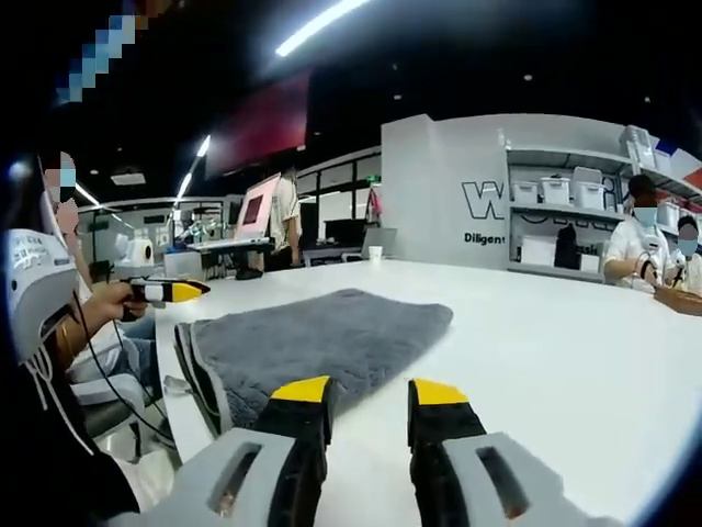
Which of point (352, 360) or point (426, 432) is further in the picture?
point (352, 360)

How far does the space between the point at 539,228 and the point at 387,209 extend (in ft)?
6.304

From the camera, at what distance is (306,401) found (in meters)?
0.081

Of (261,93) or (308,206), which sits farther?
(308,206)

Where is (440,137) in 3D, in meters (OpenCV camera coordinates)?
(1.043, -1.801, 2.568)

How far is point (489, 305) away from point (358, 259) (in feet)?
8.064

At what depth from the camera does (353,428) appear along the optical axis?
144mm

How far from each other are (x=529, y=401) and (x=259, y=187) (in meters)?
1.038

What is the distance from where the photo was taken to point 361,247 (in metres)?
2.935

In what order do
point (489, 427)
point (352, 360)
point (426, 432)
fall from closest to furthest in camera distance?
point (426, 432) < point (489, 427) < point (352, 360)

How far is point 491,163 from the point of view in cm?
224.0

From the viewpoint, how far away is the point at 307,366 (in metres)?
0.189

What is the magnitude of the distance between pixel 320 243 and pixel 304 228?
0.299m

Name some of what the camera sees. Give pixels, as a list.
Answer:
- white table [572,340]

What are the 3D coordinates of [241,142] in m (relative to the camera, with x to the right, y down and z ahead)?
(-0.483, -0.533, 0.739)

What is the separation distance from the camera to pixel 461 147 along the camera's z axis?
2435 mm

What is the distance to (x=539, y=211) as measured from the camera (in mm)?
1945

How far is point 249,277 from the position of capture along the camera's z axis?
28.02 inches
